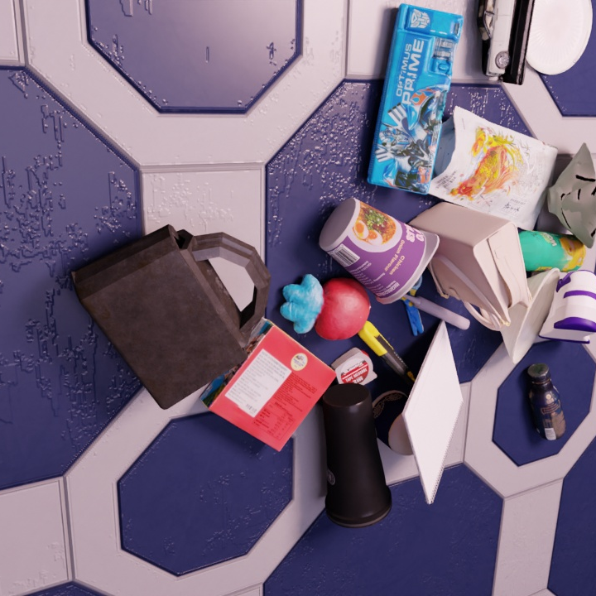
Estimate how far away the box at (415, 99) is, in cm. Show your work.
Edges: (433, 9), (396, 189)
Actual size ≈ 26.0 cm
Size in the image = √((433 - 396)² + (189 - 9)²) = 184 px
Focal length ≈ 760 px
Distance from the camera = focal length · actual size / size in the image = 760 · 26.0 / 184 = 107.4 cm
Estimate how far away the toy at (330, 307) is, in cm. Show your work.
Edges: (280, 307), (370, 307)
Actual size ≈ 12.9 cm
Size in the image = 370 - 280 = 90 px
Distance from the camera = focal length · actual size / size in the image = 760 · 12.9 / 90 = 108.9 cm
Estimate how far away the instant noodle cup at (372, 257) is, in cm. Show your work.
Edges: (326, 219), (421, 276)
Actual size ≈ 15.4 cm
Size in the image = √((421 - 326)² + (276 - 219)²) = 111 px
Distance from the camera = focal length · actual size / size in the image = 760 · 15.4 / 111 = 105.4 cm
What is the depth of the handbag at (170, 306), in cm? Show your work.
Edges: (111, 344), (259, 253)
Actual size ≈ 21.5 cm
Size in the image = √((259 - 111)² + (344 - 253)²) = 174 px
Distance from the camera = focal length · actual size / size in the image = 760 · 21.5 / 174 = 93.9 cm
